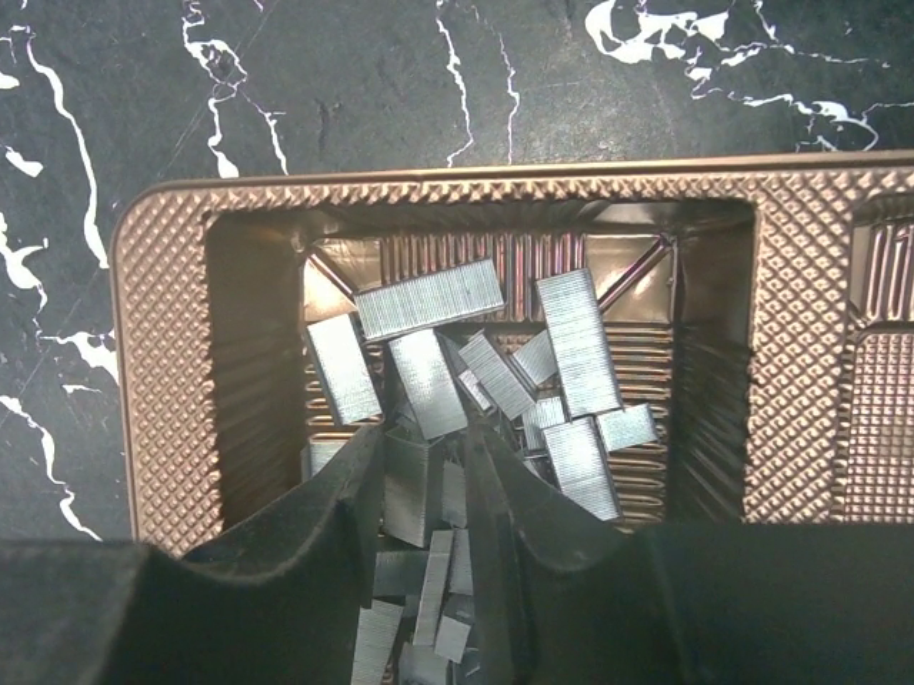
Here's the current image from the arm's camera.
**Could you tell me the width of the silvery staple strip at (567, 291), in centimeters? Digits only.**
1.2

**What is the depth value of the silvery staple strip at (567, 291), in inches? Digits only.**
5.7

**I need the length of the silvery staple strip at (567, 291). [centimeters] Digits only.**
3.4

